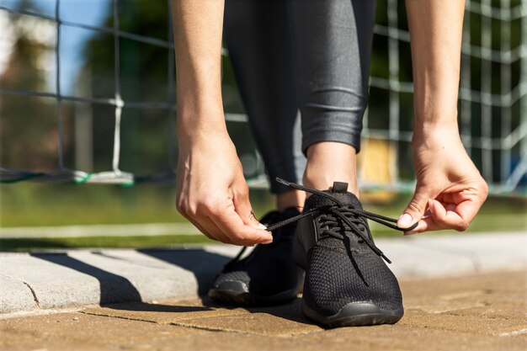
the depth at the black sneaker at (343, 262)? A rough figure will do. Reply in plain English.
It's about 117 centimetres away.

